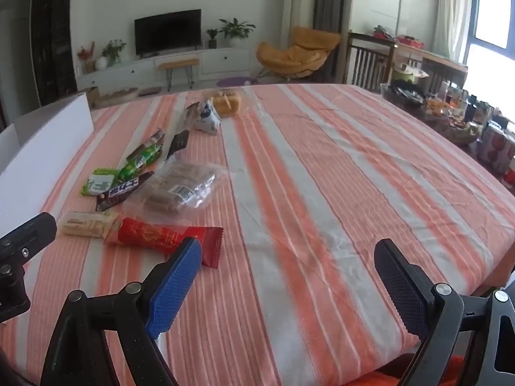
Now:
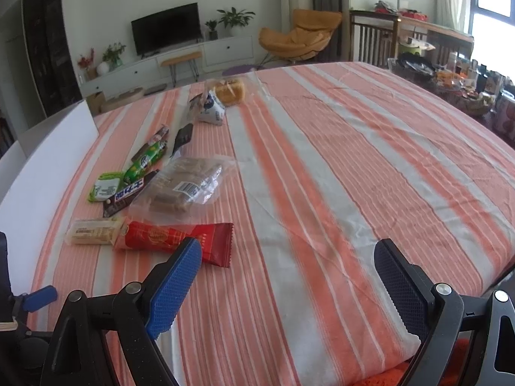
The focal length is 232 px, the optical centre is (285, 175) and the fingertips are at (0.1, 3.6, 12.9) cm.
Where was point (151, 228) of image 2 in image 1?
[144, 225]
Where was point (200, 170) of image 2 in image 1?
[194, 175]
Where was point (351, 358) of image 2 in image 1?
[328, 358]
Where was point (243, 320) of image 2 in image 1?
[228, 318]
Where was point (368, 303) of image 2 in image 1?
[345, 309]
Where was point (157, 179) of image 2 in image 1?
[153, 180]
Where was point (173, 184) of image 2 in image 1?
[168, 186]
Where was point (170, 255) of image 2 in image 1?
[168, 255]
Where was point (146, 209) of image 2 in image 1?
[140, 207]
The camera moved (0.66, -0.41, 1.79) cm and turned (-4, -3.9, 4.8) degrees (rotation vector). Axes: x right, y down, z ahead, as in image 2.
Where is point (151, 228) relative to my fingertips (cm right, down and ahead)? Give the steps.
In image 1: (144, 225)
Lens distortion: large, but it mostly cancels out here
Corrected for the turn = (144, 225) rotated by (4, 3.9, -4.8) degrees = (170, 217)
Disparity in x = 170 - 151 = 19 px
Pixels from centre = 170 - 285 = -115 px
Depth = (focal length * move right - pixels from centre * move ahead) / disparity = (232 * 0.66 - (-115) * 1.79) / 19 = (153.12 - (-205.85)) / 19 = 358.97 / 19 = 18.9 cm
Right of the camera: about -12.7 cm
Down from the camera: about 5.0 cm
Offset = (right, down, depth) - fingertips = (-12.7, 5.0, 18.9) - (0.1, 3.6, 12.9) = (-12.8, 1.4, 6.0) cm
Between the fingers? no
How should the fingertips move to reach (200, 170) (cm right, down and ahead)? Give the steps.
In image 1: (194, 175)
Lens distortion: small
Corrected for the turn = (194, 175) rotated by (4, 3.9, -4.8) degrees = (211, 166)
Disparity in x = 211 - 200 = 11 px
Pixels from centre = 211 - 285 = -74 px
Depth = (focal length * move right - pixels from centre * move ahead) / disparity = (232 * 0.66 - (-74) * 1.79) / 11 = (153.12 - (-132.46)) / 11 = 285.58 / 11 = 26.0 cm
Right of the camera: about -10.0 cm
Down from the camera: about -0.6 cm
Offset = (right, down, depth) - fingertips = (-10.0, -0.6, 26.0) - (0.1, 3.6, 12.9) = (-10.1, -4.2, 13.1) cm
Between the fingers? no
